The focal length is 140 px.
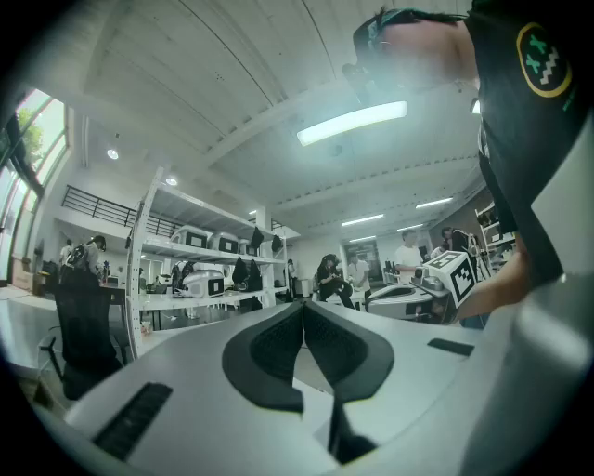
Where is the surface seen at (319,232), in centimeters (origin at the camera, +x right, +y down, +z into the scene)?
(86.1, -13.0, 551.1)

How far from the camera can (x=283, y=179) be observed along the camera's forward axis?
2.542 m

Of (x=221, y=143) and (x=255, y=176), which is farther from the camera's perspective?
(x=255, y=176)

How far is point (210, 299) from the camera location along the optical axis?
103.2 centimetres

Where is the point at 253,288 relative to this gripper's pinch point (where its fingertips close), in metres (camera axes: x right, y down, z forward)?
(-0.586, 0.634, 1.613)

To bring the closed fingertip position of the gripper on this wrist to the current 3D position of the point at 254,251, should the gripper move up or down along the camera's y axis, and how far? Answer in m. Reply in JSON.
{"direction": "down", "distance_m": 0.154}

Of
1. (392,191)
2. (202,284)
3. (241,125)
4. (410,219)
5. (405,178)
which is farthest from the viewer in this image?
(410,219)

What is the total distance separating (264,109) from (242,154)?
0.783 m

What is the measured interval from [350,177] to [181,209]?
2.777 m

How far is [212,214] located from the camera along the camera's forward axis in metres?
1.326

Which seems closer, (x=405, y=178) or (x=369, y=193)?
(x=405, y=178)

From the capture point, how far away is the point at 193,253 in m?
1.028

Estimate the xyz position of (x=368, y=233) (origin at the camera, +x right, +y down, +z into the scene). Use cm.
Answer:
(299.4, -10.0, 563.3)

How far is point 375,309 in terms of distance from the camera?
18.0 cm

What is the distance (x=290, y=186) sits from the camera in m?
2.756

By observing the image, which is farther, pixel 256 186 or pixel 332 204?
pixel 332 204

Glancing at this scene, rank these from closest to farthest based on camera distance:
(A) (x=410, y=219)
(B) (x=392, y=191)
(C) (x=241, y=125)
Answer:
(C) (x=241, y=125)
(B) (x=392, y=191)
(A) (x=410, y=219)

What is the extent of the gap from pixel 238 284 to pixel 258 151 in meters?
1.917

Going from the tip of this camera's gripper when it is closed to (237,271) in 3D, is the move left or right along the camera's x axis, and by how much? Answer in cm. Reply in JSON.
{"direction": "left", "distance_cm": 63.3}

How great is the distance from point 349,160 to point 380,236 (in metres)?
5.029

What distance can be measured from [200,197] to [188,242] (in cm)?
355.1

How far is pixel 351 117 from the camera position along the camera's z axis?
3.589 feet

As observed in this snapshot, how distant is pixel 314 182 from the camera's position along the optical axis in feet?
8.861

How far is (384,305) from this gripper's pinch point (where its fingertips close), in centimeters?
13.9

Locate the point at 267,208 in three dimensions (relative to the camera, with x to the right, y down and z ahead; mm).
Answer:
(-666, -604, 3007)

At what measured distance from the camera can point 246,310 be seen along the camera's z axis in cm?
387.6

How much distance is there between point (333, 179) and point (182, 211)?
8.336 ft
